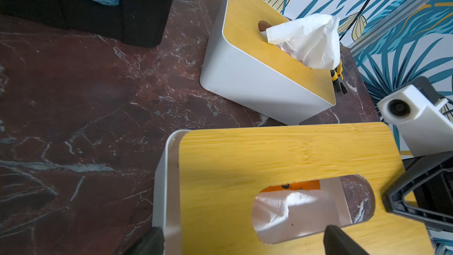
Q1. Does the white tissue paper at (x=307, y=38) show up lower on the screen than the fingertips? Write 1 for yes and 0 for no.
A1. 0

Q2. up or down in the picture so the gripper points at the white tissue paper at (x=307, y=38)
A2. Up

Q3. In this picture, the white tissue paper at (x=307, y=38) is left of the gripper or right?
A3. Right

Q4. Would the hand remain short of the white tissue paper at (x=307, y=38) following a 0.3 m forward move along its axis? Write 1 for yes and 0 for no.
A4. 0

